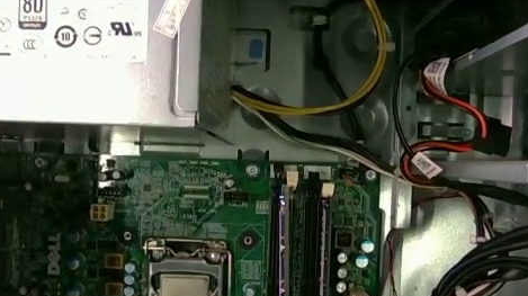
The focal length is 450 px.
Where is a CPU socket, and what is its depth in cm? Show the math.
Pixel: (186, 270)
Edge pixels: (149, 293), (223, 293)
Size in the image = 223 − 149 = 74 px
Real size ≈ 4.5 cm
Depth = focal length × real size / size in the image = 450 × 4.5 / 74 = 27.4 cm
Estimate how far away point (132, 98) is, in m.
0.134
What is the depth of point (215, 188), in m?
0.276
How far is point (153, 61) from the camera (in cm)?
13.3
